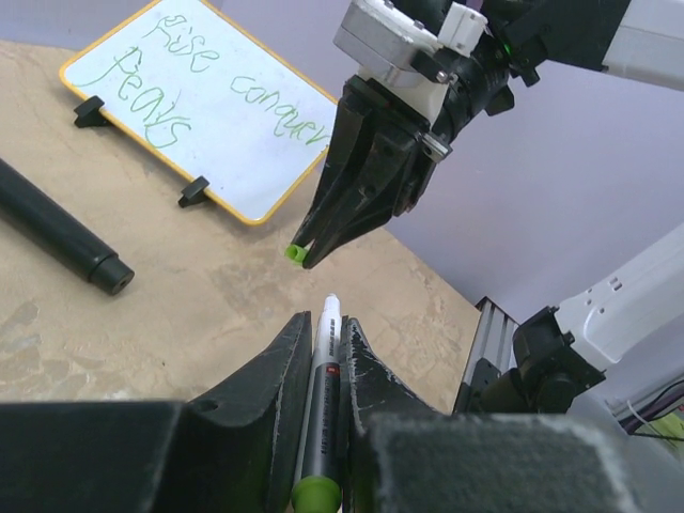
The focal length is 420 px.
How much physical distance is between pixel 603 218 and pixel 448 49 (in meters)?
0.570

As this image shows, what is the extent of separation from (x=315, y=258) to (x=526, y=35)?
20.2 cm

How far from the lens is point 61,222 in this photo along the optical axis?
12.78 inches

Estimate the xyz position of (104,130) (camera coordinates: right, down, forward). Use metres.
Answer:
(-0.289, -0.152, 0.487)

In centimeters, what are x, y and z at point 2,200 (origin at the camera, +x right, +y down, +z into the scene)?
(-26.5, -4.6, 31.6)

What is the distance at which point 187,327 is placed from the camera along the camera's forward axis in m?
0.359

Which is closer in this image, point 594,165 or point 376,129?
point 376,129

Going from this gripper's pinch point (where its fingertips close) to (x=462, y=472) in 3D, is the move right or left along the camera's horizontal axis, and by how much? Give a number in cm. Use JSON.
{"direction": "right", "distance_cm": 1.7}

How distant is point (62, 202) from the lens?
1.238 feet

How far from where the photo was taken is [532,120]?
640 mm

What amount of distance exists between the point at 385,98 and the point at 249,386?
8.46 inches

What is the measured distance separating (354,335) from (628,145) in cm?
65.8

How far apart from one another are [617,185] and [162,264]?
637mm

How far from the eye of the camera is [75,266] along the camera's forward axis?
12.69 inches

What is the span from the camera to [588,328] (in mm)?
395

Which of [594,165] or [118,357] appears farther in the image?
[594,165]

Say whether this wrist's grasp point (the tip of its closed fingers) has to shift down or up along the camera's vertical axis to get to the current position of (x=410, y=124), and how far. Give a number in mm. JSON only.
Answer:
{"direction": "up", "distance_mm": 105}

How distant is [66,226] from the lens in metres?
0.326

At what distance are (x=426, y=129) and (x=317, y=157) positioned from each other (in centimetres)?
28.8

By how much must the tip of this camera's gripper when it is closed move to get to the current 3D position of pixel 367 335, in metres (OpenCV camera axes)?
(0.030, 0.065, 0.346)

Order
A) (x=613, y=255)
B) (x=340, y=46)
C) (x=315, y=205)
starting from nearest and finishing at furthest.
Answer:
(x=340, y=46), (x=315, y=205), (x=613, y=255)

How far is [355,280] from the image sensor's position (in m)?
0.566

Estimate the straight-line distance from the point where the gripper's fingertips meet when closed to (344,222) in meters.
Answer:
0.149

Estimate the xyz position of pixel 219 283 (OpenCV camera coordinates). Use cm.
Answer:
(-13.0, 2.4, 41.8)

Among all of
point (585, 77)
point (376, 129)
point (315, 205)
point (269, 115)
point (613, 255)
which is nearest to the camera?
point (376, 129)

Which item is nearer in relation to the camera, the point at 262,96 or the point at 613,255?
the point at 262,96

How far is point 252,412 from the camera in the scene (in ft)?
0.221
